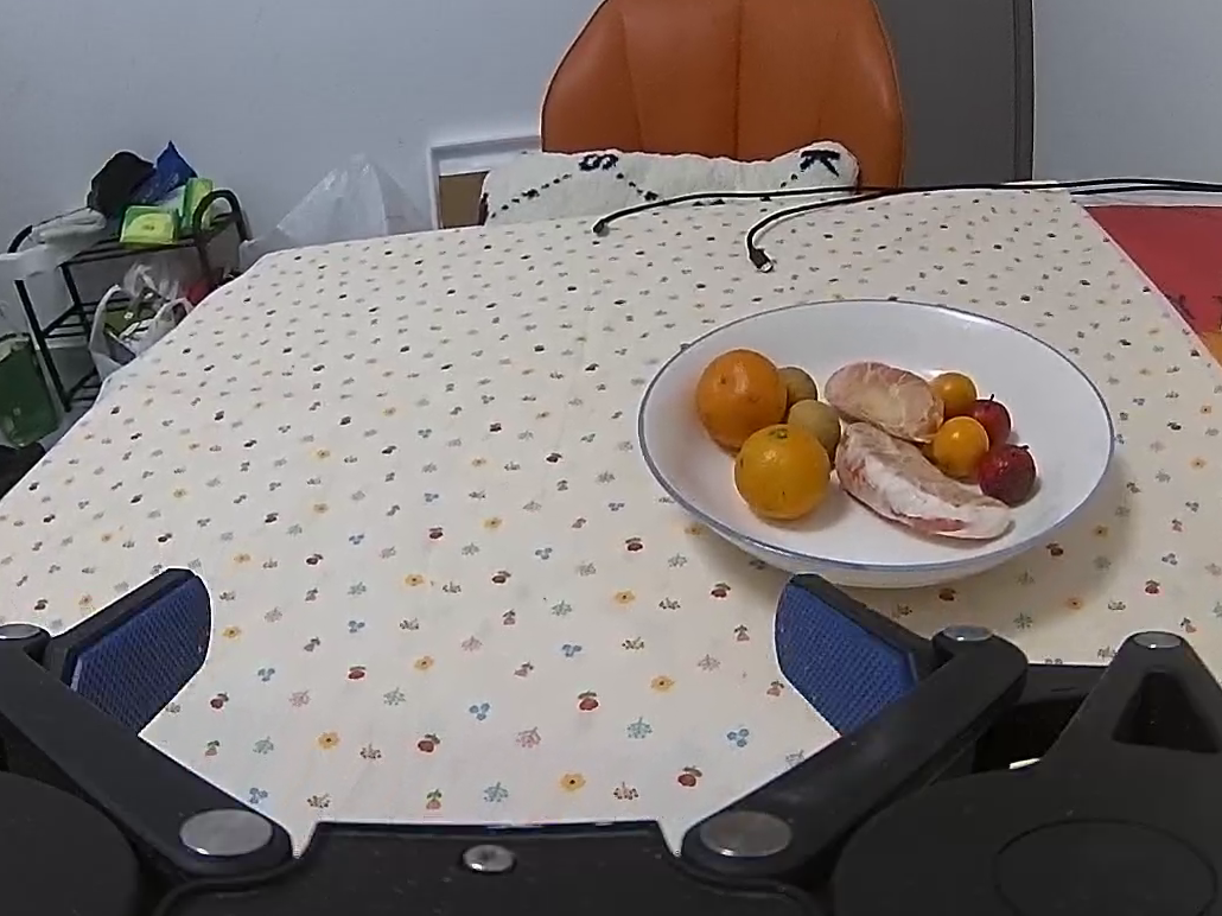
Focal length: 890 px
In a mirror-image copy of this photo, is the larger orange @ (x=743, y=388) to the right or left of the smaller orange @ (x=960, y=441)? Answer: right
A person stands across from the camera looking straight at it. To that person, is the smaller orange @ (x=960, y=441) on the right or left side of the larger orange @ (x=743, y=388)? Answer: left
